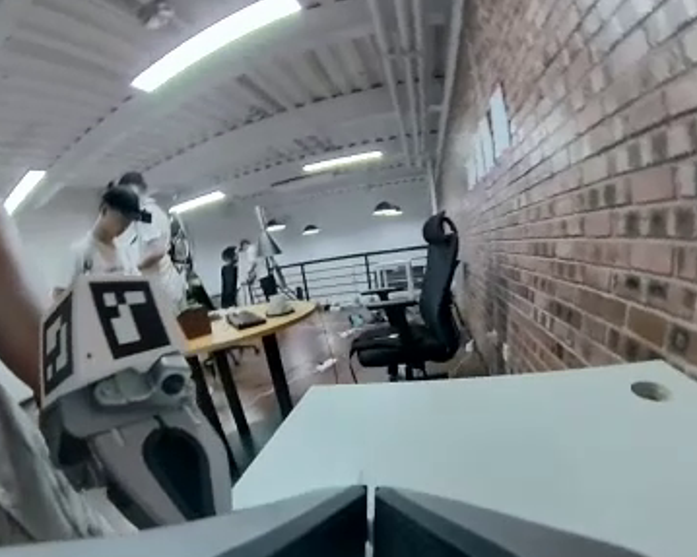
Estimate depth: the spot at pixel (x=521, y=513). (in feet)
0.5

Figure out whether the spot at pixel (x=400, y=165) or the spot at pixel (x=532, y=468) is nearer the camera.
spot at pixel (x=532, y=468)

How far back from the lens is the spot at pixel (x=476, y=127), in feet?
5.4

